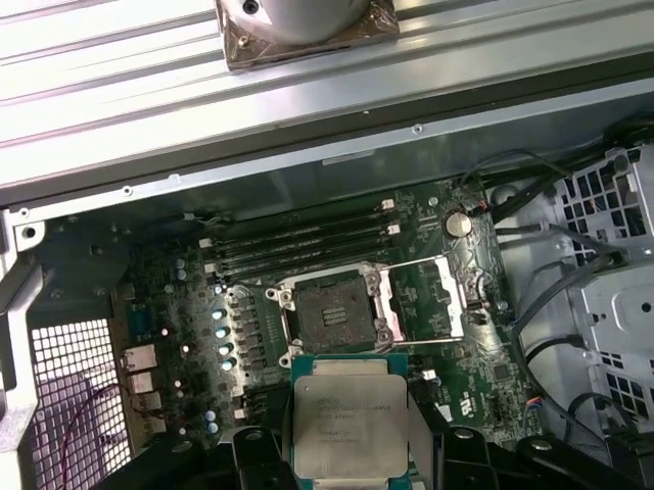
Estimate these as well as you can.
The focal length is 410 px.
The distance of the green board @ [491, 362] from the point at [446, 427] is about 23 centimetres.
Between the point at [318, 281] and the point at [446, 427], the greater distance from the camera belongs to the point at [318, 281].
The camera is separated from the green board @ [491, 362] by 32 centimetres.
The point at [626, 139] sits 27 centimetres from the camera.
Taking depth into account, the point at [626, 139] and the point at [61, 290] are 37 centimetres apart.
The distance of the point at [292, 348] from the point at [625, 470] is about 24 centimetres.
